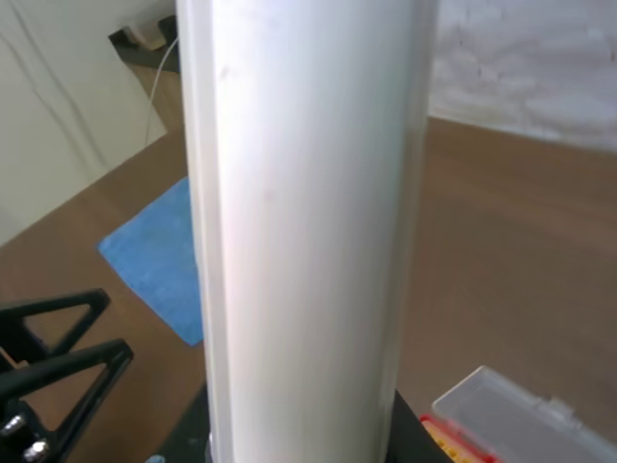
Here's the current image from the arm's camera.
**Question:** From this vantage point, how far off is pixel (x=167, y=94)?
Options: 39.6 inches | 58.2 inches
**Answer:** 58.2 inches

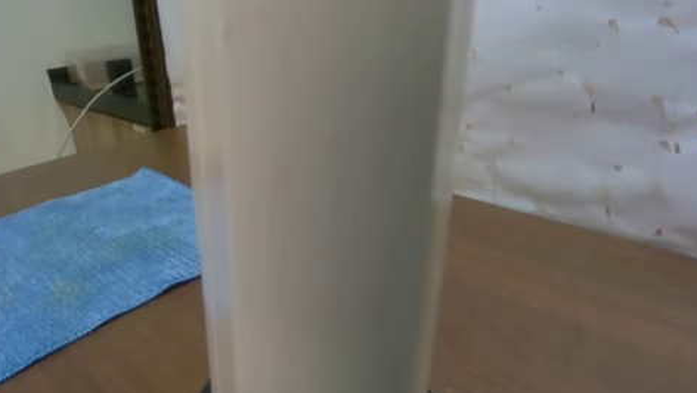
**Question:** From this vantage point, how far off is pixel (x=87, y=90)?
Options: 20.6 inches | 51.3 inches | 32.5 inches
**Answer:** 51.3 inches

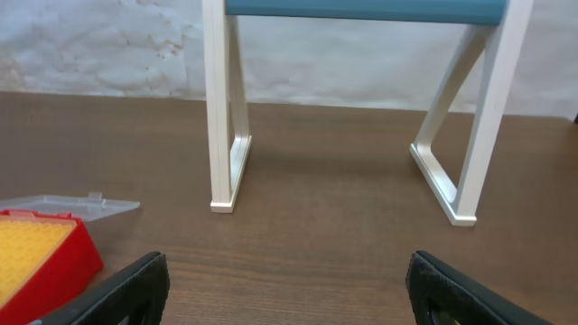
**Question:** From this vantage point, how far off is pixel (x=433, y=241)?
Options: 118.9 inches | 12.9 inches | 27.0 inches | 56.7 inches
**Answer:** 12.9 inches

